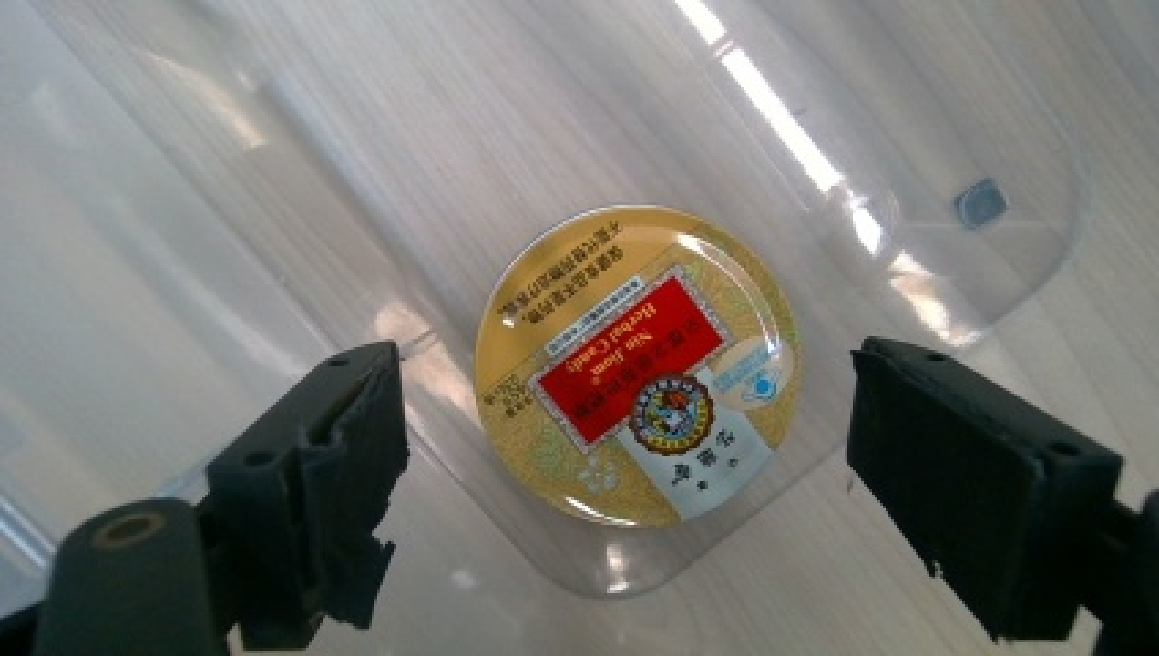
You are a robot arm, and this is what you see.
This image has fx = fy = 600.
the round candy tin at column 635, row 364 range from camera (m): 0.13
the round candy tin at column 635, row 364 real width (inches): 3
